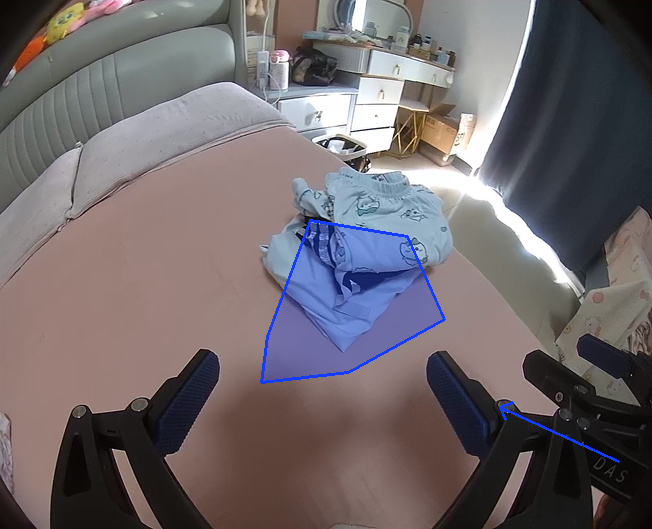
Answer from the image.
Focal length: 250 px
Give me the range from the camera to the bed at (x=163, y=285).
13.2 inches.
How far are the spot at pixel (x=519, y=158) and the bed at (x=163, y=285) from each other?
72.6 inches.
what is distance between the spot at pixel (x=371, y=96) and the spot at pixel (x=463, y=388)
53.6 inches.
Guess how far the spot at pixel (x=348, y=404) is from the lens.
10.6 inches.
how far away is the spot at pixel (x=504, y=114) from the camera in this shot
39.5 inches.
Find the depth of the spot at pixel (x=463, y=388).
3.0 inches.
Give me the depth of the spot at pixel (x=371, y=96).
39.8 inches.
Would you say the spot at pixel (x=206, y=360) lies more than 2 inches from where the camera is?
Yes.
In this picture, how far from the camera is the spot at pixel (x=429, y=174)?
57.4 inches.
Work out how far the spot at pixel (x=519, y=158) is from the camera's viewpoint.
42.9 inches.
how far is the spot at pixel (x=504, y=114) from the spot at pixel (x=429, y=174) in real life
28.1 inches.
